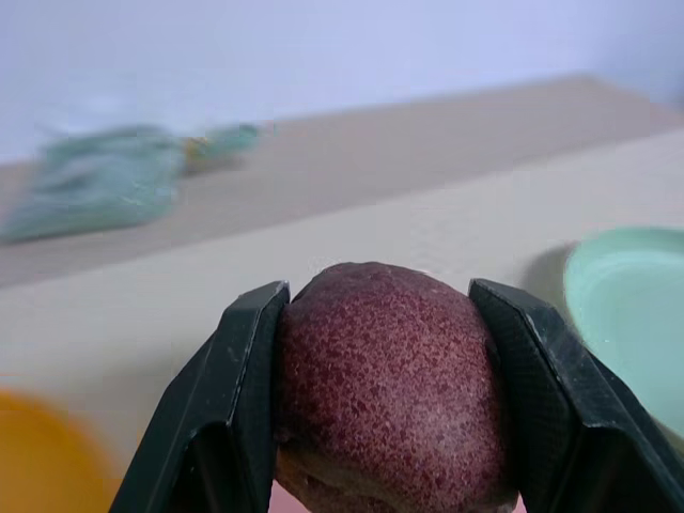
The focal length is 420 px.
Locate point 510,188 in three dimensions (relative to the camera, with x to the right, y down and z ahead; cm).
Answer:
(16.3, -6.7, 40.6)

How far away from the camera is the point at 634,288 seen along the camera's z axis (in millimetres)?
294

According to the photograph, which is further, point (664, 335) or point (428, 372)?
point (664, 335)

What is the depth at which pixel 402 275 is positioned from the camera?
0.304 ft

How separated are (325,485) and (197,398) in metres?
0.031

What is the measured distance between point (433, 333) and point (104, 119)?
17.30 inches

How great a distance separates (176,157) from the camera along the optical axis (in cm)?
40.6

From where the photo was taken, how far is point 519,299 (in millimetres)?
81

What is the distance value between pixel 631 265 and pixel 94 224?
41.7cm

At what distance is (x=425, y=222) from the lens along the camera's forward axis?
1.177 ft

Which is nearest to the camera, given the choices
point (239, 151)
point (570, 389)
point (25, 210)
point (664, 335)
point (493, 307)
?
point (570, 389)

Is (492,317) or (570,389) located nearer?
(570,389)

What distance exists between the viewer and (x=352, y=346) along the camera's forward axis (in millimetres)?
74

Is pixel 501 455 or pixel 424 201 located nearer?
pixel 501 455

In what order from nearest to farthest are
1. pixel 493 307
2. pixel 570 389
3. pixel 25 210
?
1. pixel 570 389
2. pixel 493 307
3. pixel 25 210

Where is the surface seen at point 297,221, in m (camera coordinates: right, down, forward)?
(-0.037, -0.031, 0.358)

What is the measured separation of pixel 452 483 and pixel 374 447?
13mm

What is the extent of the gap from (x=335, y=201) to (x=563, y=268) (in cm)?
19.4

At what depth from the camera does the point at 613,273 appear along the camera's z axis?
30.4cm

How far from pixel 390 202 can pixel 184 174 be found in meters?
0.200

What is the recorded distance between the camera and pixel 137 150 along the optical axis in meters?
0.417

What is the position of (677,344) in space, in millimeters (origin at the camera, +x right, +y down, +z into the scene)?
(207, 54, 257)

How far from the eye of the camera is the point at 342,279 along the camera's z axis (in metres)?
0.091
